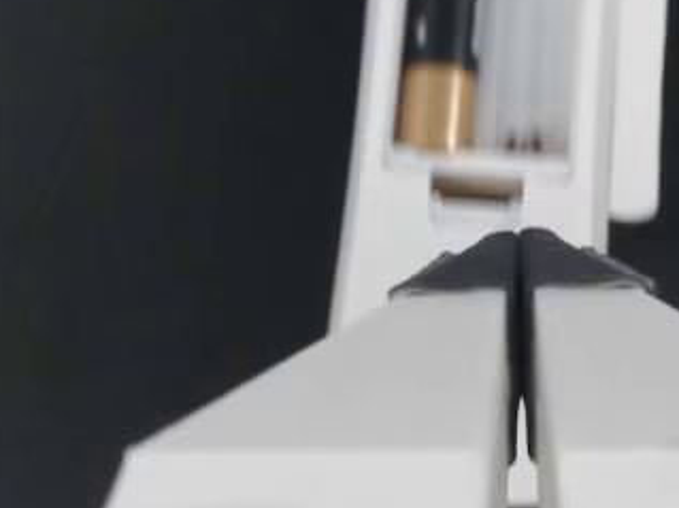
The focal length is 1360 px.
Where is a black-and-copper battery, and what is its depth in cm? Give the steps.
Position in the image: (437, 109)
Edge pixels: (404, 23), (476, 28)
Size in the image = √((476 − 404)² + (28 − 23)²) = 72 px
Actual size ≈ 1.3 cm
Distance = focal length × actual size ÷ size in the image = 1360 × 1.3 ÷ 72 = 24.6 cm
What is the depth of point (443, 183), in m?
0.229
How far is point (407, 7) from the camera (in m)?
0.240
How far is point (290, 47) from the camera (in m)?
0.258
